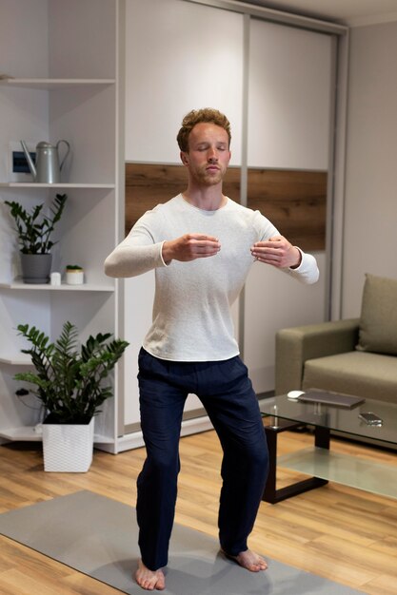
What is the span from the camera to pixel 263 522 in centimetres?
360

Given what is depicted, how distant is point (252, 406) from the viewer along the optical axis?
2.97 metres

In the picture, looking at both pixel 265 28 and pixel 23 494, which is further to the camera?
pixel 265 28

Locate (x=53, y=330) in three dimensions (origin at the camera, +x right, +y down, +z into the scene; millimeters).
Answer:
(-758, 172, 4695)

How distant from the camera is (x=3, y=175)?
4.46 metres

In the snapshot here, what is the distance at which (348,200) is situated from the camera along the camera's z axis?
5508 mm

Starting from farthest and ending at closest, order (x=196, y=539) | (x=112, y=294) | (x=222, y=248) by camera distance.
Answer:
(x=112, y=294), (x=196, y=539), (x=222, y=248)

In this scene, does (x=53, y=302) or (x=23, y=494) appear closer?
(x=23, y=494)

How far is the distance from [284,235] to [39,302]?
149cm

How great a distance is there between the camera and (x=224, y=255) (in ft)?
9.21

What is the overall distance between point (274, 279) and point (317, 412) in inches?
61.2

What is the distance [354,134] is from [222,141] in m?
2.81

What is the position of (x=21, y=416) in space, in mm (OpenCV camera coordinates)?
(-917, 619, 4645)

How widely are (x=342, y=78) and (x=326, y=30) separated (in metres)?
0.31

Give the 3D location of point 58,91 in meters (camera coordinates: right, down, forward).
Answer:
(-0.70, -1.04, 4.51)

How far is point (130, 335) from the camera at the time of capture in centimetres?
448

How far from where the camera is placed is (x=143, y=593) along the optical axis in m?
2.92

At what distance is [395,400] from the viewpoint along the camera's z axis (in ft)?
14.4

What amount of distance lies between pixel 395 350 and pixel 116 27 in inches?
87.2

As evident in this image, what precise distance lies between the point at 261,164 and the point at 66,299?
4.49 ft

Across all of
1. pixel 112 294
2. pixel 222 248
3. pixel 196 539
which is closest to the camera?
pixel 222 248

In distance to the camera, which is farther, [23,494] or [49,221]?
[49,221]

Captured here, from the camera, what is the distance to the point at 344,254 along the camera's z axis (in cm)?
557
